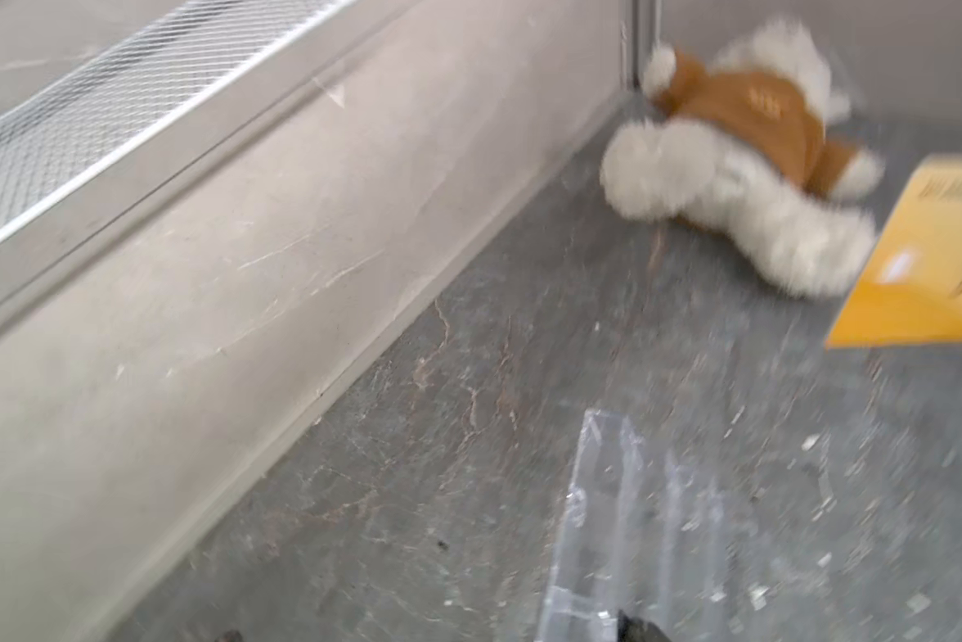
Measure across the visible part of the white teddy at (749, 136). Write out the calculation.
Physical span ≈ 21.4 cm
Edge pixels: (642, 87), (867, 192)
Apparent span = √((867 - 642)² + (192 - 87)²) = 248 px
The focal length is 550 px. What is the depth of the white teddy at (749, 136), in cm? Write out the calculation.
Depth = focal length · physical span / apparent span = 550 · 21.4 / 248 = 47.5 cm
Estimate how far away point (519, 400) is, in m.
0.467
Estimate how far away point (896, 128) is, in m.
0.556
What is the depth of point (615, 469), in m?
0.406
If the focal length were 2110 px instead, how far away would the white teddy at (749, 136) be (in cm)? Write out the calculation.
Depth = focal length · physical span / apparent span = 2110 · 21.4 / 248 = 182.1 cm
